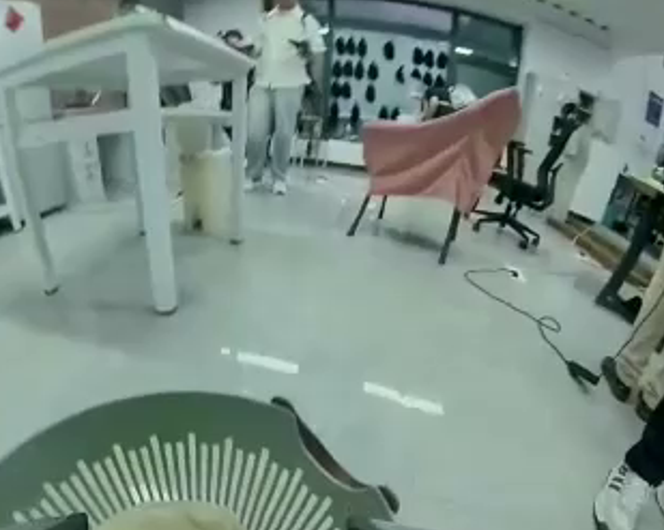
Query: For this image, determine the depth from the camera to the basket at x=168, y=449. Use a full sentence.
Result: The camera sees the basket at x=168, y=449 at a depth of 0.267 metres.
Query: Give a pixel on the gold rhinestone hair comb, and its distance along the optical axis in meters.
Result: This photo doesn't show any gold rhinestone hair comb.
